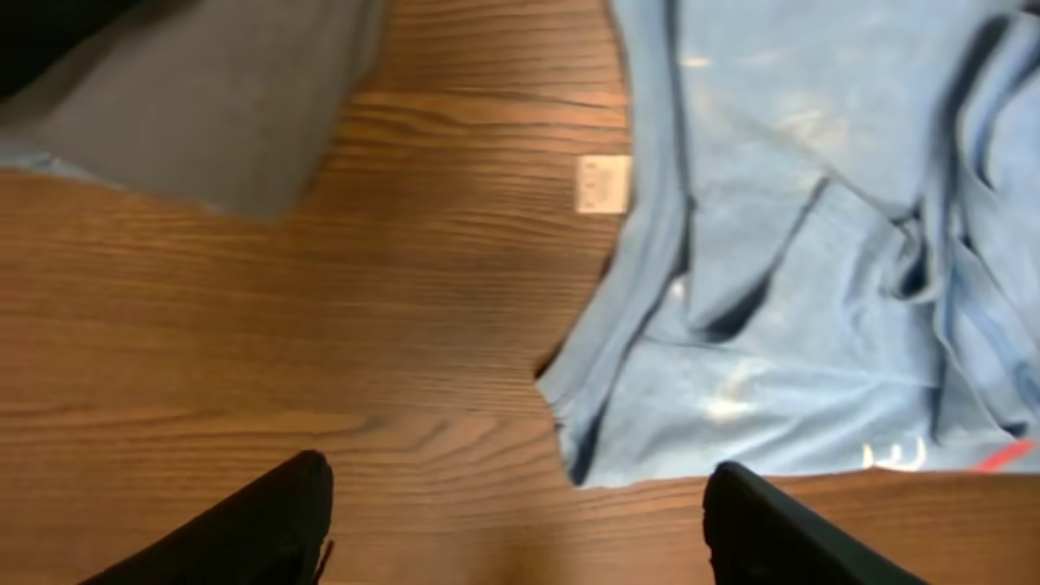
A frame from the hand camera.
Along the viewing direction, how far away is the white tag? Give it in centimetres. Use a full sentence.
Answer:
Measured from the camera, the white tag is 23.7 centimeters away.
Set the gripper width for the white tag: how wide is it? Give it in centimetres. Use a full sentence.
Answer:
The true width of the white tag is 2.4 centimeters.
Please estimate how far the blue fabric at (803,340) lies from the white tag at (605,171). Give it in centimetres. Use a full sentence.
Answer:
Measured point to point, the blue fabric at (803,340) and the white tag at (605,171) are 12.8 centimeters apart.
